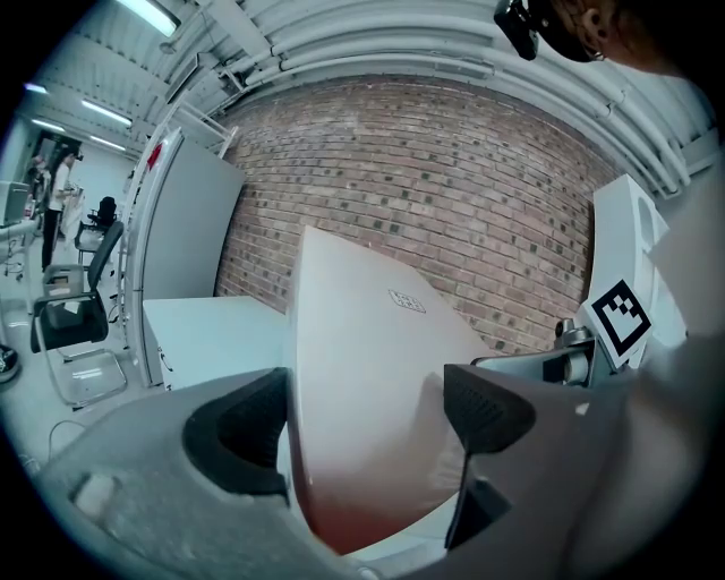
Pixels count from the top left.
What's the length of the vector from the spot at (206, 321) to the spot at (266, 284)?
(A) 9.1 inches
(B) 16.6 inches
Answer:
B
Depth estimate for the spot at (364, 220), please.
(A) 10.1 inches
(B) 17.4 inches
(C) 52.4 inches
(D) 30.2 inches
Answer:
D
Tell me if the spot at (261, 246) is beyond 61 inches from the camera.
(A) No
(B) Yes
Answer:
A
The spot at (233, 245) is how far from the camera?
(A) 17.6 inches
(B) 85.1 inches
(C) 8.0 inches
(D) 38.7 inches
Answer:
D
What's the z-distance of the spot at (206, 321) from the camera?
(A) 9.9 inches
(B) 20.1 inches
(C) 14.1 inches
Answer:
B
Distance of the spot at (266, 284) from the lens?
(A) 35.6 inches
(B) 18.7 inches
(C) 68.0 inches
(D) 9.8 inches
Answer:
A
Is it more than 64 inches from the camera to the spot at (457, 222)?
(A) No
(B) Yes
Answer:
A
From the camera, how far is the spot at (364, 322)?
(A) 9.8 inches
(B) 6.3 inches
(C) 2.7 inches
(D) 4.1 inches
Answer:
D
